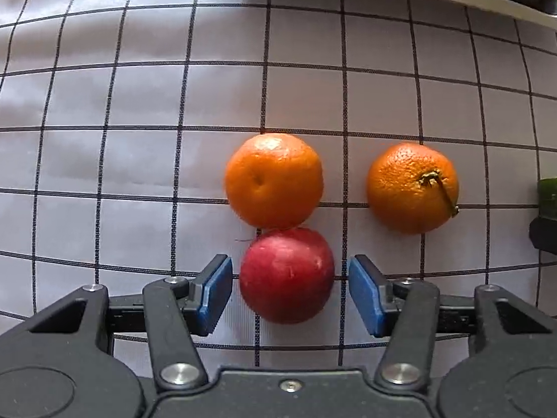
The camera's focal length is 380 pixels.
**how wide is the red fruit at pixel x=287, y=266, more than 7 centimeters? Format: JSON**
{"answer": false}

